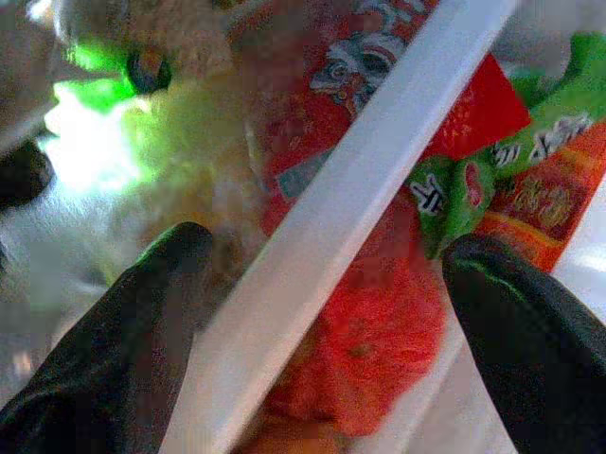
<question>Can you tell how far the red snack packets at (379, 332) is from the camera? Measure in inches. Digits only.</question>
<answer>8.5</answer>
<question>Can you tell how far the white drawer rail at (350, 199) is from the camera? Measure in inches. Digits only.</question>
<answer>5.0</answer>
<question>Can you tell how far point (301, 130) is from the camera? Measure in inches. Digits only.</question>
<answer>8.5</answer>
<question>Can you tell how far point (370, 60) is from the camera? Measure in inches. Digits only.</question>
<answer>8.8</answer>
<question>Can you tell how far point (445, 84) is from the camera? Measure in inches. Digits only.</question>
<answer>5.5</answer>
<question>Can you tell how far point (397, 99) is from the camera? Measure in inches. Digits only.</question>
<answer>5.6</answer>
